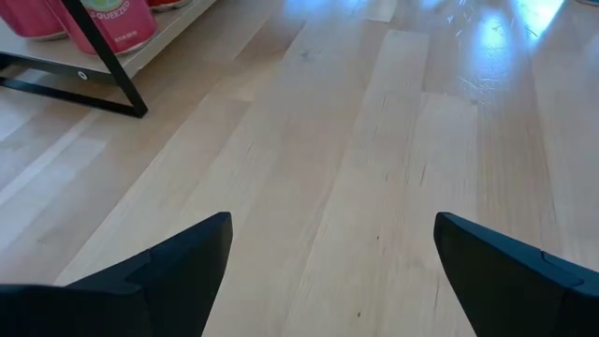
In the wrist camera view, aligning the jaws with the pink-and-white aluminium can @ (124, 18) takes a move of 14.2 cm left and 8.6 cm up.
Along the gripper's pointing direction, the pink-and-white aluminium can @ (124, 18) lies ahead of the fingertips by 14.9 cm.
